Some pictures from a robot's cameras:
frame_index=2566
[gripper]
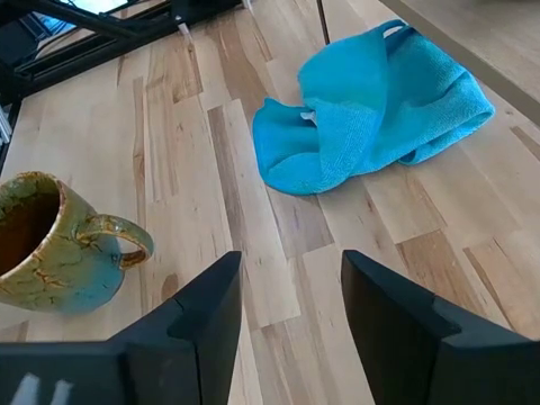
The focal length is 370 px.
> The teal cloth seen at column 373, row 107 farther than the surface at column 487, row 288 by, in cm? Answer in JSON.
{"value_cm": 8.8}
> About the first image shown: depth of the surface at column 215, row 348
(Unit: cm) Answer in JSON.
{"value_cm": 7.0}
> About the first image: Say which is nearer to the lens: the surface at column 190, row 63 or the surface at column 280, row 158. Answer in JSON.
{"value": "surface at column 280, row 158"}
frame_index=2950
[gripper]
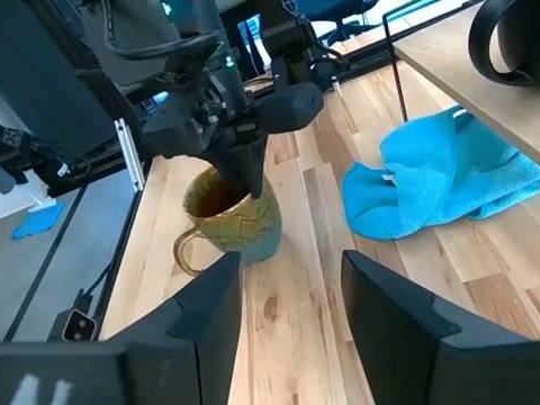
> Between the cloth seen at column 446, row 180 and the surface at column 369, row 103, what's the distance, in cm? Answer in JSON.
{"value_cm": 25.5}
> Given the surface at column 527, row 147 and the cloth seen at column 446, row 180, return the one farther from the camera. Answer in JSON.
{"value": "cloth seen at column 446, row 180"}
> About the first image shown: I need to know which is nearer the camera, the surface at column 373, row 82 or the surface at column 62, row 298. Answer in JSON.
{"value": "surface at column 62, row 298"}
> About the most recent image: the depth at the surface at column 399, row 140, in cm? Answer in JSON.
{"value_cm": 47.8}
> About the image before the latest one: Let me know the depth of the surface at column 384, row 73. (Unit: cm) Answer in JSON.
{"value_cm": 35.4}
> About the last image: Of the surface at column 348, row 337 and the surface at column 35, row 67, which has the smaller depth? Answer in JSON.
{"value": "surface at column 348, row 337"}
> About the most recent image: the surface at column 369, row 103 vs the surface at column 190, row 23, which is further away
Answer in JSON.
{"value": "surface at column 369, row 103"}
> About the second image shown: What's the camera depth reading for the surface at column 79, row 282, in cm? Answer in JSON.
{"value_cm": 203.7}
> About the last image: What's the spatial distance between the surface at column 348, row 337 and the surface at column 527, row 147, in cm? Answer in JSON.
{"value_cm": 22.5}
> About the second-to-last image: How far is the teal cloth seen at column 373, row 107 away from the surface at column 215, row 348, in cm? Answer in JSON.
{"value_cm": 32.2}
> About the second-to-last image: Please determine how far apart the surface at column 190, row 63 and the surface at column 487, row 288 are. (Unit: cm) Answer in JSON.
{"value_cm": 46.1}
